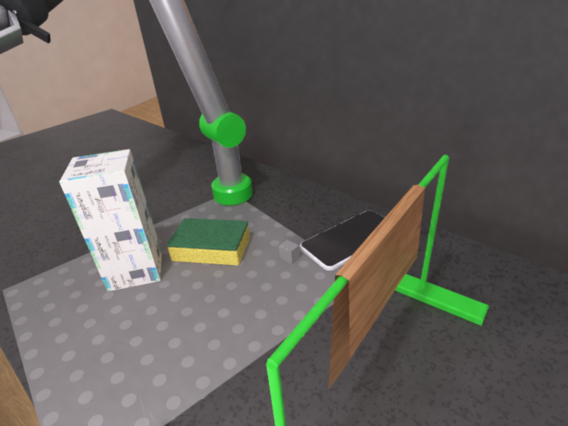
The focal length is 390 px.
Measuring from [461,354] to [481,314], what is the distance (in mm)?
62

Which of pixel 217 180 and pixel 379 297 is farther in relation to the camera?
pixel 217 180

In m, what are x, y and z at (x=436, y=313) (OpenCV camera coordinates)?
(0.195, 0.129, 0.495)

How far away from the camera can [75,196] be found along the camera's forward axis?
479mm

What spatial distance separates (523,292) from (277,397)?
0.430 metres

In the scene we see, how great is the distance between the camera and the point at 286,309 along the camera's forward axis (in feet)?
1.688

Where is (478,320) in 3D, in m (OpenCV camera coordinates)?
(0.237, 0.131, 0.472)

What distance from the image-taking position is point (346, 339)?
34.2cm

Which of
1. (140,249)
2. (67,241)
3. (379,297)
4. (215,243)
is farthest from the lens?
(67,241)

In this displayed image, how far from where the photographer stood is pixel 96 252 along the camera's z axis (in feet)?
1.730

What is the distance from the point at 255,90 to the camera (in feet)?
3.506

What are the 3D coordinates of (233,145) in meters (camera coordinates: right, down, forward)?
(-0.090, -0.119, 0.685)

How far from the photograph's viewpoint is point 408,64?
74.4 cm

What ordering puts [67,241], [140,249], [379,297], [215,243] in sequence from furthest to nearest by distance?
[67,241] > [215,243] > [140,249] > [379,297]

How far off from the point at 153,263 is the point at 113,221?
0.086 meters

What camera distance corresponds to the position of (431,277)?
55.0 cm

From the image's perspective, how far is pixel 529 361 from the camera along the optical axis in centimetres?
43.1

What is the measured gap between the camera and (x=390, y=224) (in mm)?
313

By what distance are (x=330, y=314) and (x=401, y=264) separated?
17.5 centimetres

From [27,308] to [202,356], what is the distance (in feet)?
0.929

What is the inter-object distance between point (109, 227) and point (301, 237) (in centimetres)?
29.4
